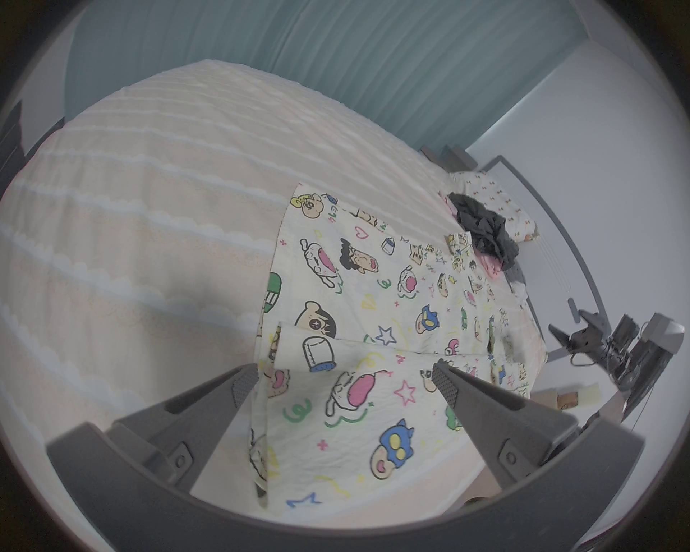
For this image, determine the depth of point (x=353, y=197).
1. 31.0 cm
2. 15.9 cm
3. 117.9 cm
4. 60.5 cm
=> 1
Please report the distance between the lens and point (x=435, y=423).
1. 25.8 cm
2. 9.5 cm
3. 15.7 cm
4. 42.5 cm
=> 3
I wonder if point (x=281, y=255) is further away from the camera than point (x=412, y=272).
1. No
2. Yes
=> 1
Guess how far point (x=330, y=323) is from the lens.
1. 7.8 cm
2. 17.1 cm
3. 37.5 cm
=> 2
How far is point (x=408, y=360) from me, looking through this camera?
1. 8.0 cm
2. 38.2 cm
3. 3.7 cm
4. 17.5 cm
=> 4
What's the camera depth reading for point (x=471, y=340)?
1. 10.4 cm
2. 20.9 cm
3. 29.5 cm
4. 14.7 cm
=> 3
Measure point (x=412, y=272) to point (x=471, y=340), straight line.
1. 33.1 cm
2. 9.9 cm
3. 60.6 cm
4. 18.1 cm
=> 4
